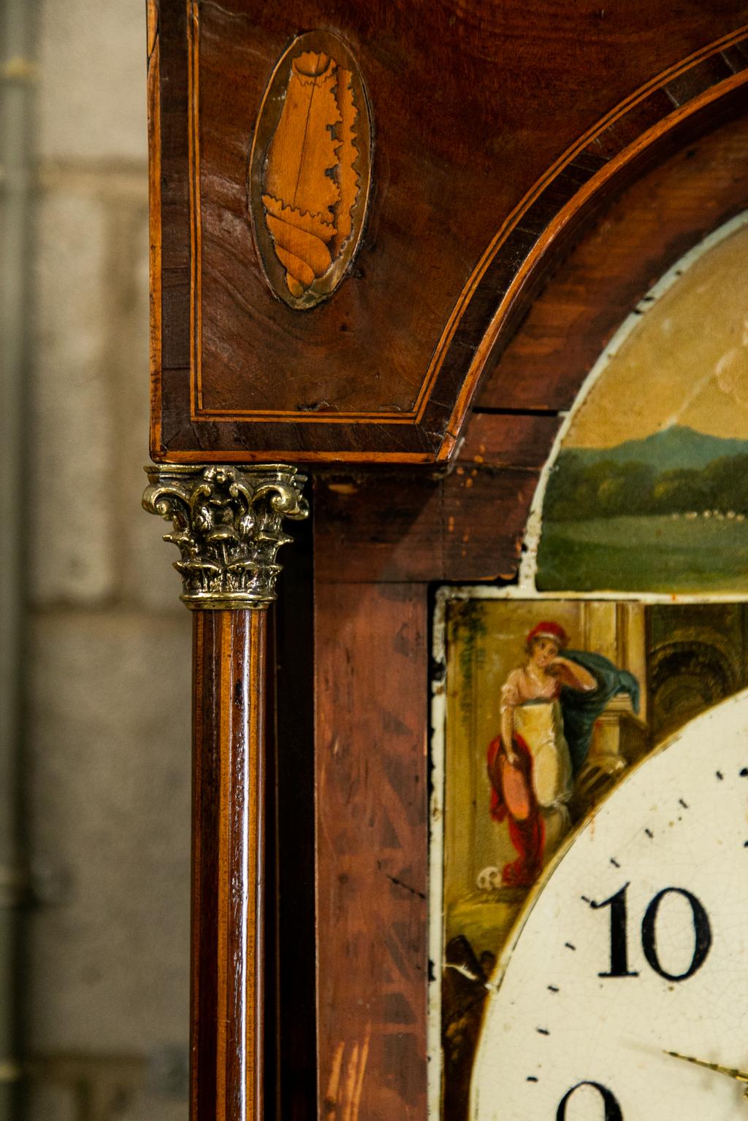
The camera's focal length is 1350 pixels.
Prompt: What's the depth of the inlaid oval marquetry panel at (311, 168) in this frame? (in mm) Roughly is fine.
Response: 391 millimeters.

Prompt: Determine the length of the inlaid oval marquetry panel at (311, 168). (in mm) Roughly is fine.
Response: 80 millimeters.

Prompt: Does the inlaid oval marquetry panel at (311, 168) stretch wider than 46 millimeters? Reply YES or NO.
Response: NO.

